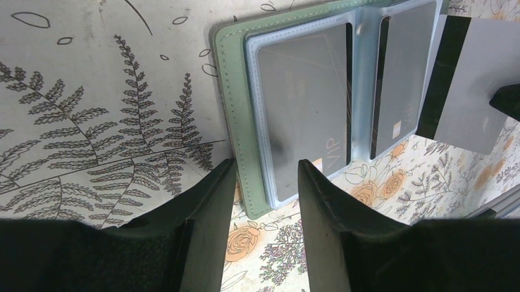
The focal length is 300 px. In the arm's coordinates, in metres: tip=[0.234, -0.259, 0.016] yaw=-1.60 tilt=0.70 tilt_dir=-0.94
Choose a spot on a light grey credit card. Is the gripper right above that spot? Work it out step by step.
Light grey credit card: at (478, 88)
Where the gripper would land: (266, 164)
Offset right in the image ≈ 0.137 m
Offset up in the image ≈ 0.022 m
Image right, in the arm's axes = (cos(yaw), sin(yaw)) = (cos(-1.60), sin(-1.60)) = (-0.029, -1.000)
Image up, in the arm's axes = (-sin(yaw), cos(yaw)) = (1.000, -0.029)
Move = offset right × image right + offset up × image up = 0.137 × (-0.029, -1.000) + 0.022 × (1.000, -0.029) = (0.018, -0.138) m
New position = tip + move = (0.234, -0.259) + (0.018, -0.138) = (0.252, -0.397) m
Length of the move = √(0.018² + (-0.138)²) = 0.139 m
Lined up (within 0.02 m)? 0.139 ≥ 0.02, so no
